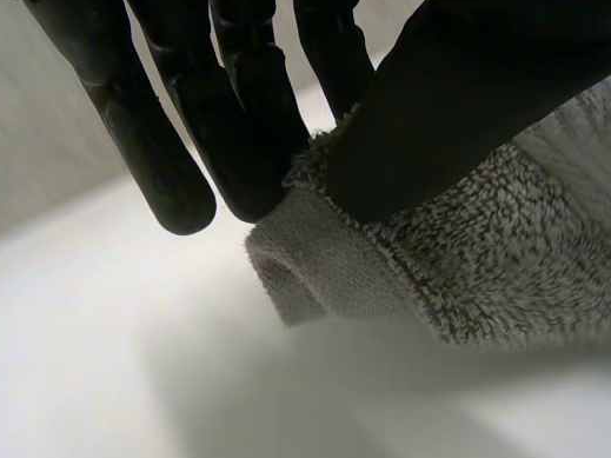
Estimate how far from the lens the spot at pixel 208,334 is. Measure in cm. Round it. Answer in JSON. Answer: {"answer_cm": 32}
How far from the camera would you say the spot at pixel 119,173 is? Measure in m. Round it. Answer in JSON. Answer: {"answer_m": 0.59}
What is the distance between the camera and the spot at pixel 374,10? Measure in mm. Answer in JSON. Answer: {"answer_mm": 733}
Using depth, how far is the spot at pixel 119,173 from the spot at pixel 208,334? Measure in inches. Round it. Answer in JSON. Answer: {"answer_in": 14}
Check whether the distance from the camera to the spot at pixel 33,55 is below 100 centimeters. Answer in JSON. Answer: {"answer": true}
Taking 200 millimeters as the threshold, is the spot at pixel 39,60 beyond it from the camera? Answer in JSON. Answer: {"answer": true}
